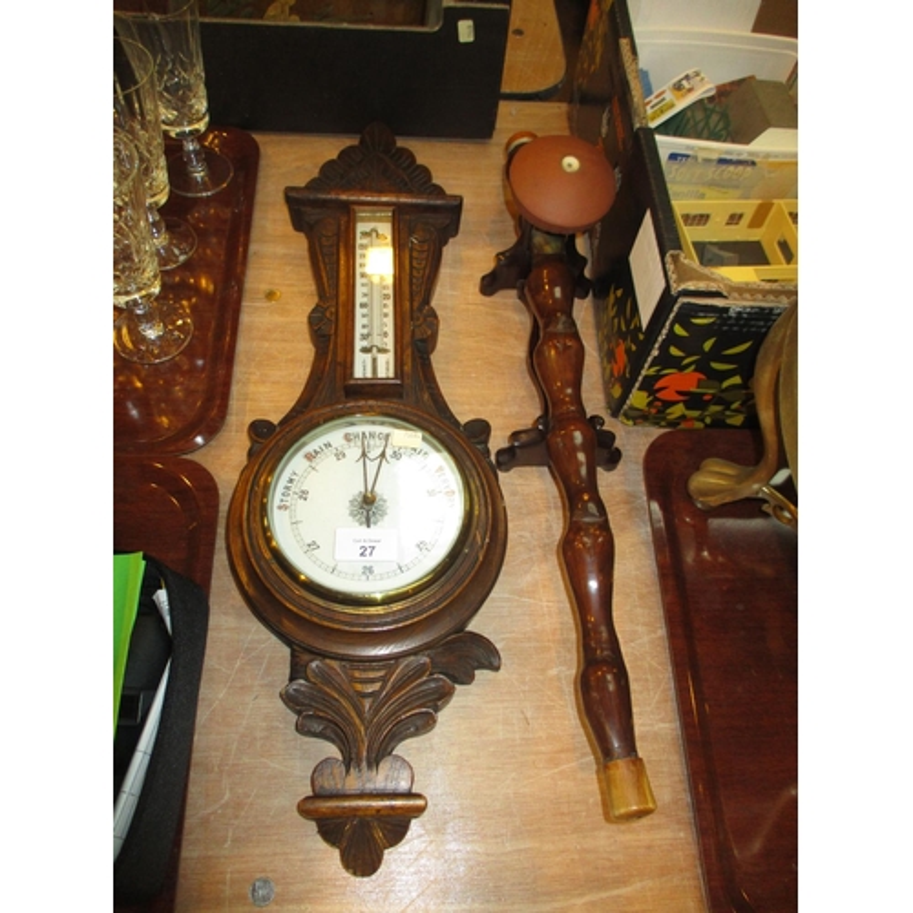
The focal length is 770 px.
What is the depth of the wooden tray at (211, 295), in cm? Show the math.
Edges: (209, 129), (166, 454)
True size ≈ 34.1 cm
Size in pixels = sqrt((209 - 166)^2 + (454 - 129)^2) = 328 px
Depth = focal length * true size / size in pixels = 770 * 34.1 / 328 = 80.1 cm
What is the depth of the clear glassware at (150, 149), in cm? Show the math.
Edges: (117, 27), (175, 268)
True size ≈ 23.6 cm
Size in pixels = sqrt((175 - 117)^2 + (268 - 27)^2) = 248 px
Depth = focal length * true size / size in pixels = 770 * 23.6 / 248 = 73.3 cm
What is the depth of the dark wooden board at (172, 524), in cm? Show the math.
Edges: (191, 459), (192, 581)
True size ≈ 11.2 cm
Size in pixels = sqrt((192 - 191)^2 + (581 - 459)^2) = 122 px
Depth = focal length * true size / size in pixels = 770 * 11.2 / 122 = 70.7 cm
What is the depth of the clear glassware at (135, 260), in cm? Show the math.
Edges: (128, 134), (137, 363)
True size ≈ 21.9 cm
Size in pixels = sqrt((137 - 128)^2 + (363 - 134)^2) = 229 px
Depth = focal length * true size / size in pixels = 770 * 21.9 / 229 = 73.6 cm
